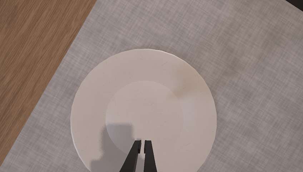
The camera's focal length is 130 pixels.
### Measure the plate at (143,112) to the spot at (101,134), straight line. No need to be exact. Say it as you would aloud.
nine centimetres

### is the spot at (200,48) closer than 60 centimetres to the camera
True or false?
true

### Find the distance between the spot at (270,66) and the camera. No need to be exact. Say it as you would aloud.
twenty-five centimetres

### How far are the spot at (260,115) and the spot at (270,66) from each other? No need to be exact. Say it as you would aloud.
nine centimetres

